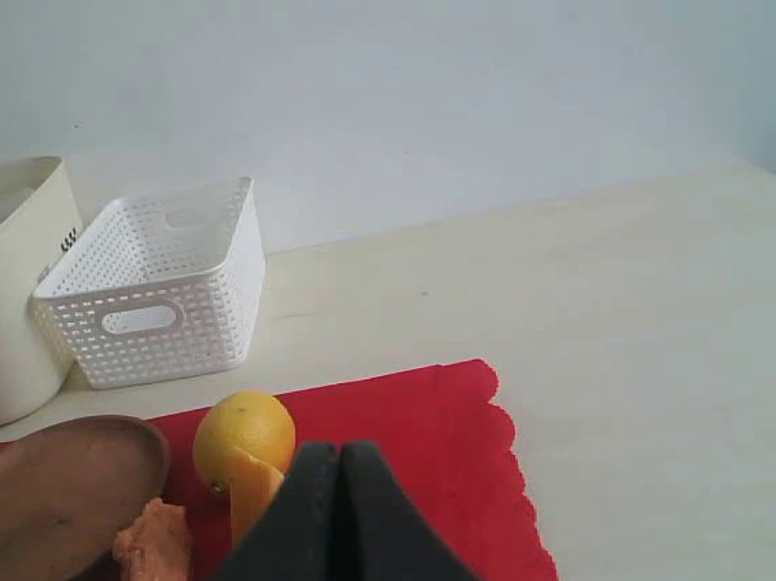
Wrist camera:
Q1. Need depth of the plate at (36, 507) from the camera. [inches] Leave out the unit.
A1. 16.3

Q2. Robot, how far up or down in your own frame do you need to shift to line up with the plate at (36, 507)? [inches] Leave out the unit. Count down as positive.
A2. 7.3

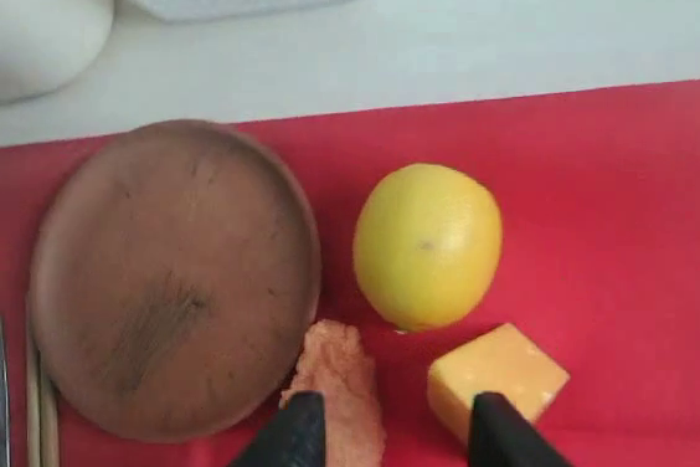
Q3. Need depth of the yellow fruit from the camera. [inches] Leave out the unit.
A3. 8.3

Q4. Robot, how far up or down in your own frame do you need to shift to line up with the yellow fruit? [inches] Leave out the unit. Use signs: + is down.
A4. -0.3

